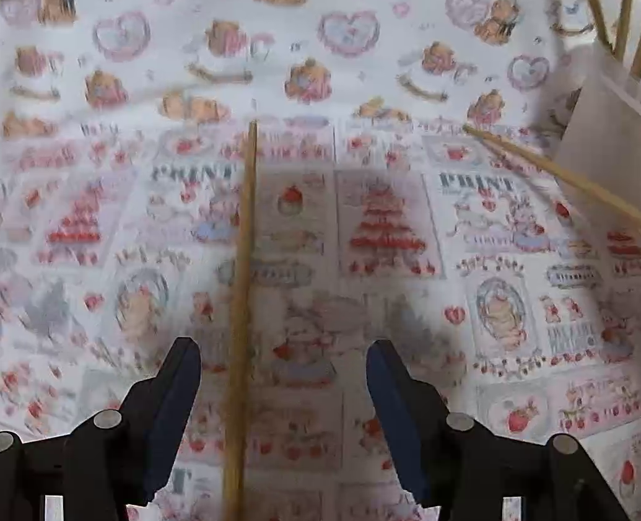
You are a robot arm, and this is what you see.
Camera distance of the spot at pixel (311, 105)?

23.7cm

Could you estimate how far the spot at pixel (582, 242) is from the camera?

20.0cm

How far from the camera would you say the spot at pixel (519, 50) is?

20.1cm

